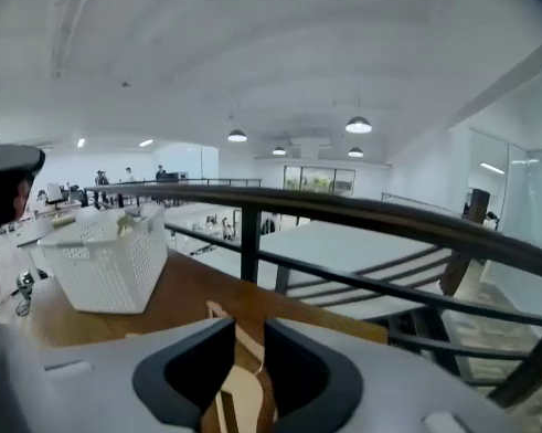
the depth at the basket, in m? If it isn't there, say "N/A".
0.236 m.
